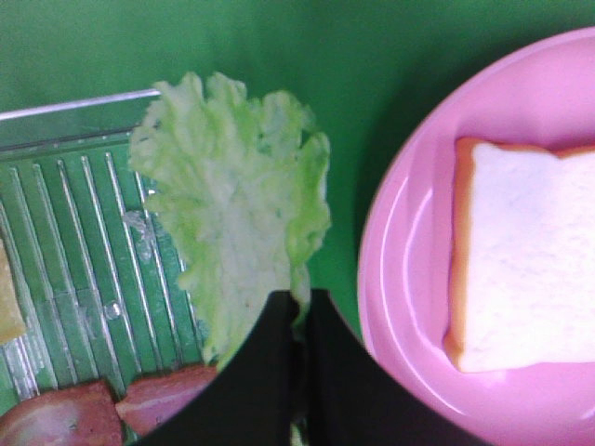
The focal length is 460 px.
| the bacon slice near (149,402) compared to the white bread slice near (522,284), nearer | The white bread slice |
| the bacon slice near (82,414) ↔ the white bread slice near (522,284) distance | 22 cm |
